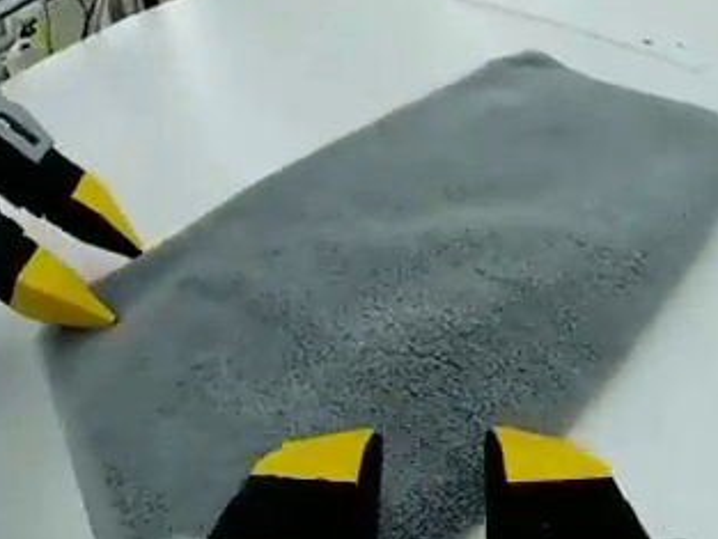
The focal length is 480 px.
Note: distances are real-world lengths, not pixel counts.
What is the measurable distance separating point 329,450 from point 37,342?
0.200 meters

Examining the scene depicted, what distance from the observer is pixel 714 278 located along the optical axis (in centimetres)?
17.9

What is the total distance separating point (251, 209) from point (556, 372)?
0.516 feet

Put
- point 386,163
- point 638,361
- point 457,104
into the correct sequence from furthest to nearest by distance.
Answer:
point 457,104 → point 386,163 → point 638,361

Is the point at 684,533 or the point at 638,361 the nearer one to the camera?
the point at 684,533

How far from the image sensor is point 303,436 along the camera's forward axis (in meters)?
0.150

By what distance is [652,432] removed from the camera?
14.3 cm

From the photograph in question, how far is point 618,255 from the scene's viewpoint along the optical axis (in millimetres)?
176

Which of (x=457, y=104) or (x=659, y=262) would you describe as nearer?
(x=659, y=262)

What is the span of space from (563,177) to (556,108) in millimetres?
64

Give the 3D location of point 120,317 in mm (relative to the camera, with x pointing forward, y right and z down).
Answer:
(197, -107, 24)

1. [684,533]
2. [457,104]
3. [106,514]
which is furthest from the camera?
[457,104]

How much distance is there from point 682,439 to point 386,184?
17.3 centimetres

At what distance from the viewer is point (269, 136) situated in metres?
0.312

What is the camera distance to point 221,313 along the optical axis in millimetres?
191

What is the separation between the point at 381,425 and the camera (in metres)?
0.150

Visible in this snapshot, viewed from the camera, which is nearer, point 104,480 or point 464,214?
point 104,480

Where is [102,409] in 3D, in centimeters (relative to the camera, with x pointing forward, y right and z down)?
(16.6, -10.2, 5.7)

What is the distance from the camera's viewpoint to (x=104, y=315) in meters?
0.191

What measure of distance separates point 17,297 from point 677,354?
26.8cm

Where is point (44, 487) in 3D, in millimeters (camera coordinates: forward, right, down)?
(159, -136, 96)

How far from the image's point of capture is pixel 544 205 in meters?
0.203

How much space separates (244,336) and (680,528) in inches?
6.74
